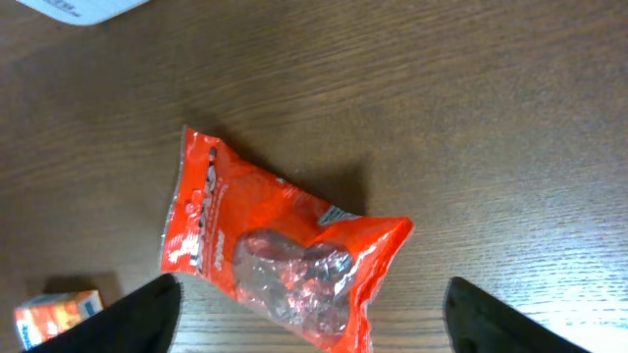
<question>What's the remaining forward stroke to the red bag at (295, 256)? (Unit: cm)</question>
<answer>6.9 centimetres</answer>
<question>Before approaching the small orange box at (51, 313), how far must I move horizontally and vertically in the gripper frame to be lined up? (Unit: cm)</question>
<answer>left 21.7 centimetres, down 14.2 centimetres</answer>
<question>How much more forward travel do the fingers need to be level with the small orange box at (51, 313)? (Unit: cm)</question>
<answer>11.8 centimetres</answer>
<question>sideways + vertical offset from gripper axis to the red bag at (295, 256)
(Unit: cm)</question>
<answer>left 0.9 centimetres, down 4.2 centimetres</answer>
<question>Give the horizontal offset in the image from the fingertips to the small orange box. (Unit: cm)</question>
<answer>left 21.7 centimetres</answer>
